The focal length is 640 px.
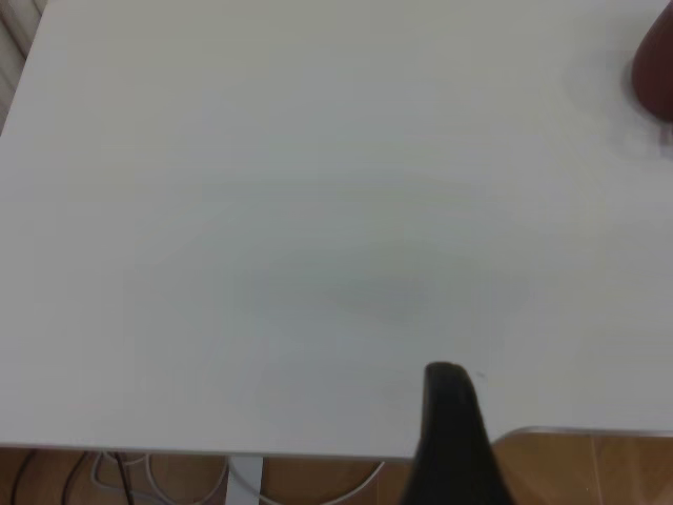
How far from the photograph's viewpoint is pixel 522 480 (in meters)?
0.984

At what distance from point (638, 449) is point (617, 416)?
0.644 m

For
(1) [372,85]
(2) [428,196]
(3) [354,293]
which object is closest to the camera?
(3) [354,293]

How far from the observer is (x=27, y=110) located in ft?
1.864

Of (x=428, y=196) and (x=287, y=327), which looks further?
(x=428, y=196)

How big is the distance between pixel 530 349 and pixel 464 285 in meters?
0.067

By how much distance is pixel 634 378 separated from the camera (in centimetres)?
45.9

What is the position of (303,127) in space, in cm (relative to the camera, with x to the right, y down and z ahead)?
(-3.5, -11.5, 56.0)

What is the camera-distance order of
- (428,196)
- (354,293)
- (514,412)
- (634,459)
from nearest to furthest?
1. (514,412)
2. (354,293)
3. (428,196)
4. (634,459)

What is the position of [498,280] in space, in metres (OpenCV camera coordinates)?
(0.119, 0.016, 0.495)

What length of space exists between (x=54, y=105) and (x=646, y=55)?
0.511 m

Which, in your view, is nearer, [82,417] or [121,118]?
[82,417]

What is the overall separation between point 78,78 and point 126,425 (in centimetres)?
32.2

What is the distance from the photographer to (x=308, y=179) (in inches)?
21.12

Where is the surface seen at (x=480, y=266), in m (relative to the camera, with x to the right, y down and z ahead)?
(0.106, 0.005, 0.500)

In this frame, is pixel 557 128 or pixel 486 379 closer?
pixel 486 379

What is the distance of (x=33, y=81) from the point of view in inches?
22.97

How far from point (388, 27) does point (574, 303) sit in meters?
0.310

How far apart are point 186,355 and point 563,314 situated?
10.98 inches

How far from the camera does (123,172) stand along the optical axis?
1.772 ft

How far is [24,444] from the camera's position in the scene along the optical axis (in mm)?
442

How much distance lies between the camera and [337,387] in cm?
45.7

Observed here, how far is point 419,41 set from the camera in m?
0.603
